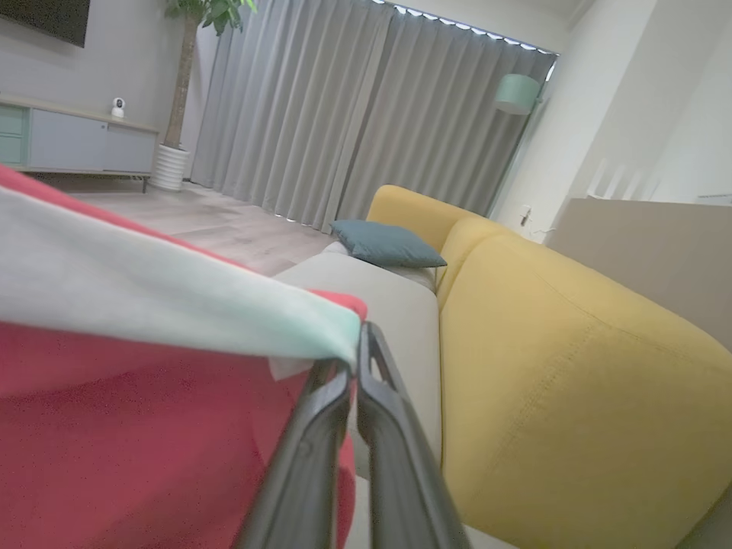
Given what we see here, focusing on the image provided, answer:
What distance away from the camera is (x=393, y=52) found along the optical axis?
11.433 ft

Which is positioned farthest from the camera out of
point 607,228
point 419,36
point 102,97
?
point 419,36

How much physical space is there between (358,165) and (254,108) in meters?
1.176

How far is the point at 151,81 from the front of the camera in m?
3.064

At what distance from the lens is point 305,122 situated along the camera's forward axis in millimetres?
3712

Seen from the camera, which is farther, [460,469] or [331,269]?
[331,269]

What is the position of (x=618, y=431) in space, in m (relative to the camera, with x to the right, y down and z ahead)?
(0.319, 0.198, 0.465)

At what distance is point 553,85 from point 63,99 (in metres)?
3.462

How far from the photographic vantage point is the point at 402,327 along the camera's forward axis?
104.3 centimetres

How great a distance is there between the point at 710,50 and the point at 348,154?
2.688 meters

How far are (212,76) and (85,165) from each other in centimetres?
191.5

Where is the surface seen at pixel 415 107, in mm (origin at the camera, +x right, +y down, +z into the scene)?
(441, -1502, 3543)

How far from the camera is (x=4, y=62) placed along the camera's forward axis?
6.623 ft

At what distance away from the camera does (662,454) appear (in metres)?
0.460

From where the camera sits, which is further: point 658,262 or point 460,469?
point 658,262

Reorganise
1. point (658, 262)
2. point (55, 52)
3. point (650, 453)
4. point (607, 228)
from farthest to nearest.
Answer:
point (55, 52), point (607, 228), point (658, 262), point (650, 453)

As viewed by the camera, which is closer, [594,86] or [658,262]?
[658,262]

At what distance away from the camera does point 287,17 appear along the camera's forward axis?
3554mm

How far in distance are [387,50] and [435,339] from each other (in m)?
3.237

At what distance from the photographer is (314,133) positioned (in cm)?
372.0

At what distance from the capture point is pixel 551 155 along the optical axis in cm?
219.6

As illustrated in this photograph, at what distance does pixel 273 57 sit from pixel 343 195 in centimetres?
142.6

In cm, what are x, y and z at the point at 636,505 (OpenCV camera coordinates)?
(35.9, 30.5, 47.6)
